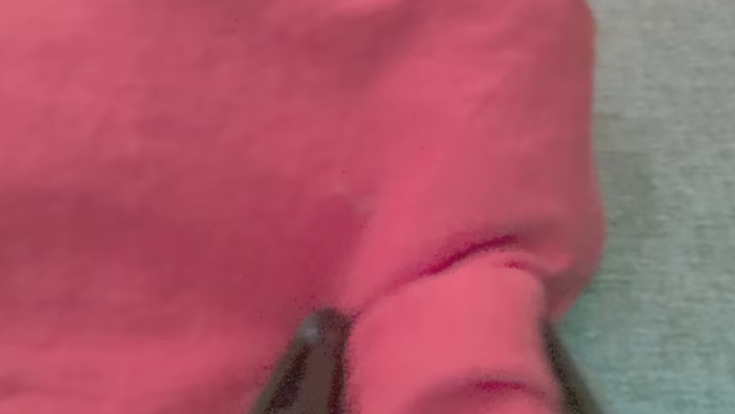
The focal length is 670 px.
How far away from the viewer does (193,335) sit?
10.3cm

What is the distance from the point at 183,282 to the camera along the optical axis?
0.344 feet

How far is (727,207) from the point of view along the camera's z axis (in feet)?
0.345

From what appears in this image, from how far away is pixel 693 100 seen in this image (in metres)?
0.121

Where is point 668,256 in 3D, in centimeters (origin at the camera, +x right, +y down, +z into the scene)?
(4.7, 0.8, 10.1)

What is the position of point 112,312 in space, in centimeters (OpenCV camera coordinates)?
(-3.7, 1.6, 10.1)

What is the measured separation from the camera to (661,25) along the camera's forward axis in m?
0.135

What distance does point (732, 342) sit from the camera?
0.091m

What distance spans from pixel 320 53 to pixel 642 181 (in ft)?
0.189

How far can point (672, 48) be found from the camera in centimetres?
13.0

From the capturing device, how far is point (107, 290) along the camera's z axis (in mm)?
101

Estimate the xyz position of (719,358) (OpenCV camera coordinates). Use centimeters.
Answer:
(4.9, 2.1, 9.0)

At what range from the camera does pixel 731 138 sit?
114mm
